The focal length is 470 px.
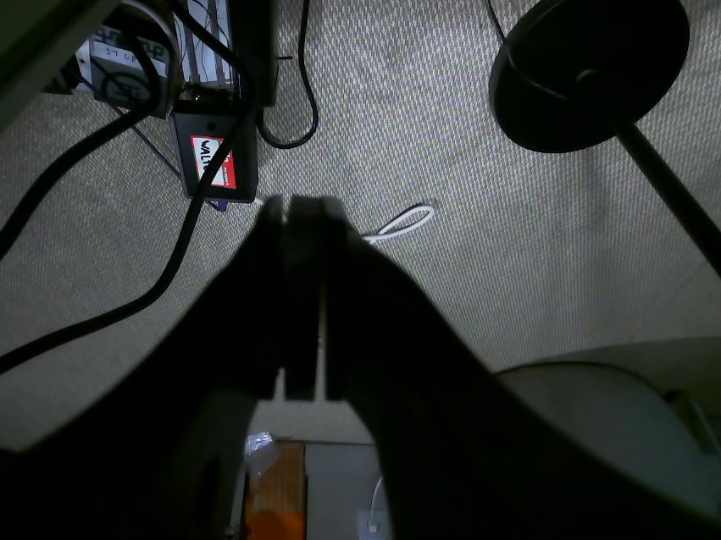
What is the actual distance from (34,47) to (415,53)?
1.542ft

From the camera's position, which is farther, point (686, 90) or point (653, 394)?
point (653, 394)

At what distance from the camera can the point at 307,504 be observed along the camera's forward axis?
1.259 meters

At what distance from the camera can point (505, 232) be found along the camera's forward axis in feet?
2.599

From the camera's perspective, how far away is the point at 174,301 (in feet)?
2.897

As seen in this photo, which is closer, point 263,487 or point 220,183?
point 220,183

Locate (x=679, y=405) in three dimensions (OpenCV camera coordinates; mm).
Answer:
(770, 331, 1216)

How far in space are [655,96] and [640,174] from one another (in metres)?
0.152

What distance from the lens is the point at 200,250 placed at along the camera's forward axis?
2.555 feet

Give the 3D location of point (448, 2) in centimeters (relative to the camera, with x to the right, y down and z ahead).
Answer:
(9.2, -28.8, 51.4)

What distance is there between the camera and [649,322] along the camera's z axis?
3.361ft

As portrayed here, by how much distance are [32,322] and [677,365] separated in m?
1.457

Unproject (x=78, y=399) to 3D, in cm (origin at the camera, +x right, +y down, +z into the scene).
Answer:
(-75.9, 34.8, 116.8)

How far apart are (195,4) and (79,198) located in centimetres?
38.1

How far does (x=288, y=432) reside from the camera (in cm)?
132.6

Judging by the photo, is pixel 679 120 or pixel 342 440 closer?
pixel 679 120

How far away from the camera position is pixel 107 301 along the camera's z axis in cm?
87.1

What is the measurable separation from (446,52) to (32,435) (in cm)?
156.7

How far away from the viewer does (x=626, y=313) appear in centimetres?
99.3

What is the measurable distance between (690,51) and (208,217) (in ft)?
2.170

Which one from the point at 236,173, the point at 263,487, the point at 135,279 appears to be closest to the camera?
the point at 236,173

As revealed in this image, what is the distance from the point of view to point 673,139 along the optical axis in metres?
0.674

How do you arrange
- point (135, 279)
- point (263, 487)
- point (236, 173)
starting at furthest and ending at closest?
point (263, 487) > point (135, 279) > point (236, 173)
